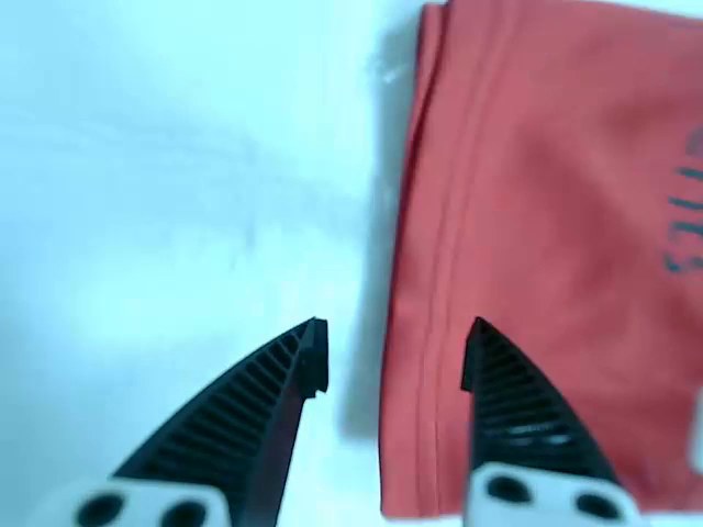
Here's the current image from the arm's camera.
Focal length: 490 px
Is it the case that the spot at (58, 31) lies farther from the camera than the spot at (123, 438)?
no

Of the two, the spot at (360, 467) and the spot at (671, 71), which is closest to the camera? Tell me briefly.
Closer: the spot at (671, 71)

Kindly provide the distance between the red shirt at (549, 253) and the spot at (275, 284). No need to be exact. Tell me briefly.
Roughly 0.09 m.

Tell me if the red shirt at (549, 253) is beyond 0.3 m from the camera.
no

What's the distance from my viewpoint to the spot at (241, 258)? No need to be exact. Tell me briefly.
Around 0.16 m.

